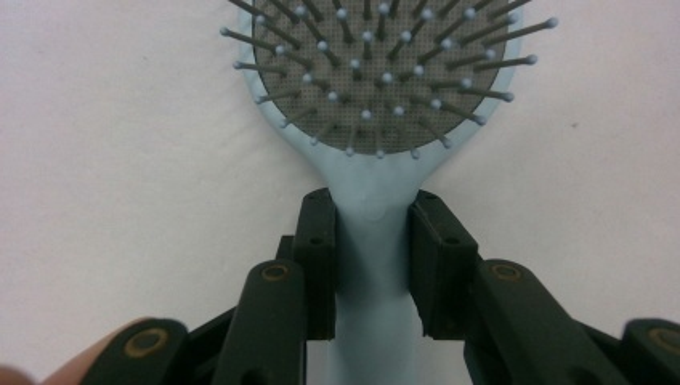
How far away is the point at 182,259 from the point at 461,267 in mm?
90

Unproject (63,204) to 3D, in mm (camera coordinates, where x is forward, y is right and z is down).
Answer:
(114, -92, 4)

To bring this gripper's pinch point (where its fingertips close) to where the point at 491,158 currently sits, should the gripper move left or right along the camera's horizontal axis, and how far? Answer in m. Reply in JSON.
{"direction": "right", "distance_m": 0.039}

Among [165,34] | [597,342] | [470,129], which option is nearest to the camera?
[597,342]

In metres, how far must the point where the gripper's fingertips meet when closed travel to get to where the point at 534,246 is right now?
0.06

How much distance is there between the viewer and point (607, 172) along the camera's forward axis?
0.11 m

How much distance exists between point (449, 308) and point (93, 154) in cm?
11.6

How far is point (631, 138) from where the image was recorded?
11.0 centimetres

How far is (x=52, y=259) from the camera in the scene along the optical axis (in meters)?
0.12

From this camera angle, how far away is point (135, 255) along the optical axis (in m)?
0.12

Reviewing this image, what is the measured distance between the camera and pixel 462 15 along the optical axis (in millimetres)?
77

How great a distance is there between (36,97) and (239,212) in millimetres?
74

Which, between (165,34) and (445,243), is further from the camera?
(165,34)

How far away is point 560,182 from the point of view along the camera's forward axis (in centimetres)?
11.2

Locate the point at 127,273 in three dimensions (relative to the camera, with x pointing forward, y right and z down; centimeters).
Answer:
(11.7, -7.2, 2.7)

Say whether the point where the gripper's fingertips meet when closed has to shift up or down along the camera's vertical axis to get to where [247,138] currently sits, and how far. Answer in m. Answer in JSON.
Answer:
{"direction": "up", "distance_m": 0.025}

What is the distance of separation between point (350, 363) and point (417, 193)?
0.05 metres

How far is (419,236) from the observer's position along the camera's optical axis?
0.08 meters

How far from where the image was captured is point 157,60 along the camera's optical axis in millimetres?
109

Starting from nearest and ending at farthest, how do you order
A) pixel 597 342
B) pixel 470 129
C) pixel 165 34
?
pixel 597 342
pixel 470 129
pixel 165 34

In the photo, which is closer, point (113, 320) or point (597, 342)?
point (597, 342)

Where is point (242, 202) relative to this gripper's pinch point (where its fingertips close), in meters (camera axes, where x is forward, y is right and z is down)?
(0.000, -0.041, -0.004)

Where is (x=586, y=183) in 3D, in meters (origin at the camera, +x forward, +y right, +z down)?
(0.112, 0.080, -0.003)

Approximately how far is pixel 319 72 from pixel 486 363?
7.1 cm

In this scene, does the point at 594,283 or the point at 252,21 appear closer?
the point at 252,21

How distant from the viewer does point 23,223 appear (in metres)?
0.12

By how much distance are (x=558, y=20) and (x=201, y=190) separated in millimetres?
124
